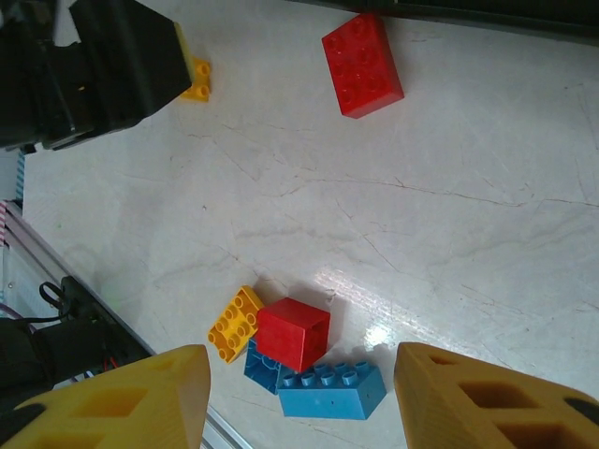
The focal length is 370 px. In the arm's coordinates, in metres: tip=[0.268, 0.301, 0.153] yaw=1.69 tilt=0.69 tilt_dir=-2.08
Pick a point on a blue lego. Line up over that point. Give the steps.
Blue lego: at (332, 390)
Going straight down, the gripper lands at: (437, 270)
Gap right in the picture ≈ -0.053 m
Gap up in the picture ≈ -0.074 m
Picture right, in the arm's axes = (cos(yaw), sin(yaw)) = (cos(1.69), sin(1.69)) = (-0.119, 0.993)
Picture up, in the arm's axes = (-sin(yaw), cos(yaw)) = (-0.993, -0.119)
Move = gap right × picture right + gap up × picture up = -0.053 × (-0.119, 0.993) + (-0.074) × (-0.993, -0.119) = (0.080, -0.044) m
New position = tip + move = (0.268, 0.301) + (0.080, -0.044) = (0.348, 0.257) m
Length of the move = √(0.080² + (-0.044)²) = 0.091 m
Lined up to begin with (within 0.02 m)? 0.091 ≥ 0.02, so no
